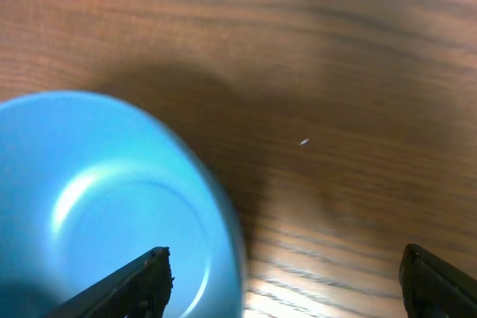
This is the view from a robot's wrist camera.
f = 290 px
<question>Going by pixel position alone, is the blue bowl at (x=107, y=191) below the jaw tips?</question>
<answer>no</answer>
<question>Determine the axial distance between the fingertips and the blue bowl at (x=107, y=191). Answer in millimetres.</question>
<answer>approximately 86 millimetres</answer>
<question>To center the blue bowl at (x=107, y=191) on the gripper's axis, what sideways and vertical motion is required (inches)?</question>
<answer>left by 4.4 inches, down by 1.1 inches</answer>
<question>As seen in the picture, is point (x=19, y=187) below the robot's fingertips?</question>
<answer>no</answer>
